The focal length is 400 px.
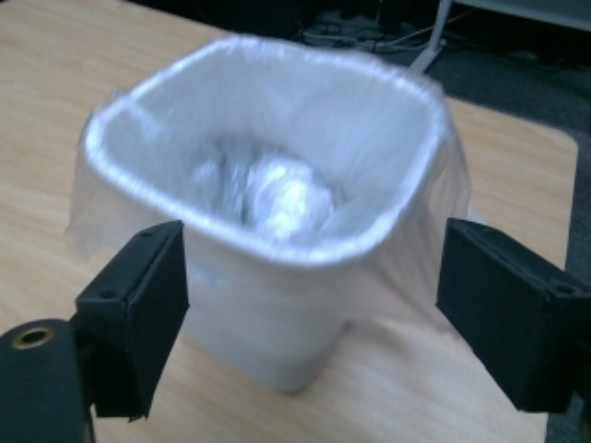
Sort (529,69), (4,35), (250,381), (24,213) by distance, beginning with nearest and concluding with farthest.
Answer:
1. (250,381)
2. (24,213)
3. (4,35)
4. (529,69)

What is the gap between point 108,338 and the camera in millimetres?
64

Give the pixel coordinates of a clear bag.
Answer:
[434, 185]

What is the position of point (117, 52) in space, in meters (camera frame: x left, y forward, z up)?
(0.231, 0.509, 0.219)

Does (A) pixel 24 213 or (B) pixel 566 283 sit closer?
(B) pixel 566 283

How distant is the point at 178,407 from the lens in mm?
239

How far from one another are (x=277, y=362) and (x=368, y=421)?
0.07m

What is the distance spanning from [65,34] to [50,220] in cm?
35.3

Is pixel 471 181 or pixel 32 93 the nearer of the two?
pixel 471 181

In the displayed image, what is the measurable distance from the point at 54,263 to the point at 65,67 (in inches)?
11.96

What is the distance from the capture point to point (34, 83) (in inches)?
17.79

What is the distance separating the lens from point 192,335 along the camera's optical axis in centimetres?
26.7

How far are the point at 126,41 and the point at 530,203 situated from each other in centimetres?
52.1

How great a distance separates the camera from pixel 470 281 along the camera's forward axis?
8.6 centimetres

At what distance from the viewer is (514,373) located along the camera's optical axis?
74mm

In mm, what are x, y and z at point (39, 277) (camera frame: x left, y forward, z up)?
(189, 289, -42)

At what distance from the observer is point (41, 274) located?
29.1cm

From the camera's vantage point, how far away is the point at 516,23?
1.90 metres
